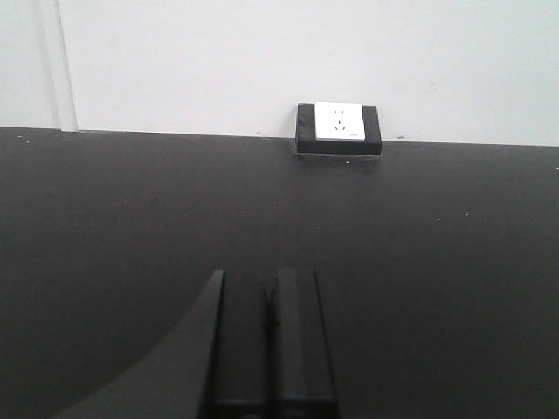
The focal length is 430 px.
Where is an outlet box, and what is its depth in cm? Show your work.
Position in the image: (338, 121)
Endpoints: (315, 121), (362, 121)
Size in the image = 362 - 315 = 47 px
Actual size ≈ 8.4 cm
Depth = focal length × actual size / size in the image = 430 × 8.4 / 47 = 76.9 cm
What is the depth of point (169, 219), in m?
0.52
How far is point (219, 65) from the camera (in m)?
0.78
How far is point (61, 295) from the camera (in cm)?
38.5
